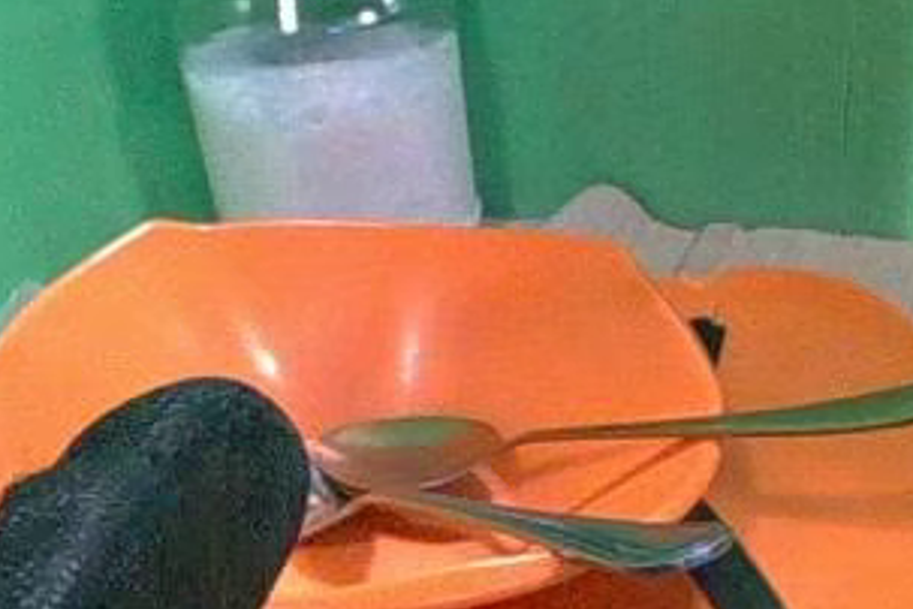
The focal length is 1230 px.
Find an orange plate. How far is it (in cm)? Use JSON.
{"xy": [896, 538], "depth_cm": 31.1}
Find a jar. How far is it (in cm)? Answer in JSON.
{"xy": [317, 49], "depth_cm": 42.8}
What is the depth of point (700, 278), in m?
0.438
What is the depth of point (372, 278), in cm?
37.4
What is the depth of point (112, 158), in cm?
45.9
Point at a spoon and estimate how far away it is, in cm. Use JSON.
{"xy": [399, 453], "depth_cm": 33.9}
